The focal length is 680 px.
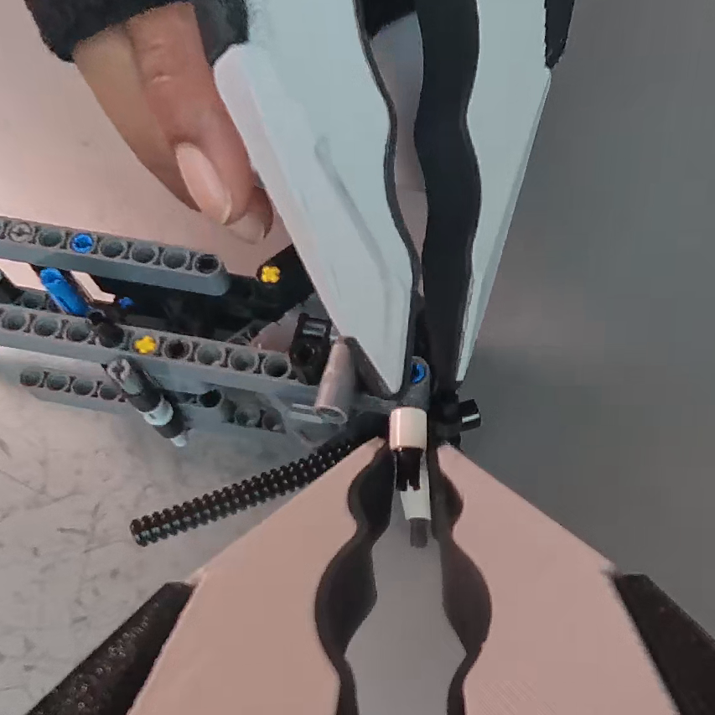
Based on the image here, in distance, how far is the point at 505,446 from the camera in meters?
0.198

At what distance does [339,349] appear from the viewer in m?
0.151

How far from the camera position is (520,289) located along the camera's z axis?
0.215 m

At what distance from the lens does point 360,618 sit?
4.19 inches

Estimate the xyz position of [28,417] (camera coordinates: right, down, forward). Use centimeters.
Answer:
(-11.2, 2.4, 24.7)

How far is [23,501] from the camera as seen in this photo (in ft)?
0.774

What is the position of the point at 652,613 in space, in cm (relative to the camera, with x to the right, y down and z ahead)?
(3.9, 3.4, 8.1)

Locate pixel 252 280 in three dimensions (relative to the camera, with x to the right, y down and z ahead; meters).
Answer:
(-0.024, -0.015, 0.174)

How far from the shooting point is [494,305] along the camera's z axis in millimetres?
215

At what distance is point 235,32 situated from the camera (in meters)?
0.120

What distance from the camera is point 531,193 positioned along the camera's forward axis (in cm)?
22.5

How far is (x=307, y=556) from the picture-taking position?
9.8cm
